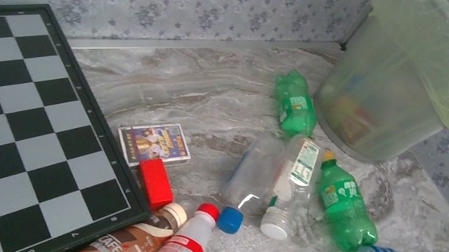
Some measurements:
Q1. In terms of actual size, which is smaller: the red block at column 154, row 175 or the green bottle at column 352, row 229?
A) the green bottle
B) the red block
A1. B)

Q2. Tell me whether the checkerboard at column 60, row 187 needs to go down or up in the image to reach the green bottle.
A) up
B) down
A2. B)

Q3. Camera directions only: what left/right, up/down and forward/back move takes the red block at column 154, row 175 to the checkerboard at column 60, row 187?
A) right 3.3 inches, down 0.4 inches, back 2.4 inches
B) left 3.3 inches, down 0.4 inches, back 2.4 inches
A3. B)

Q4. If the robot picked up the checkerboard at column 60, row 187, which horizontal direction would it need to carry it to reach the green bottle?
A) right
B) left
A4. A)

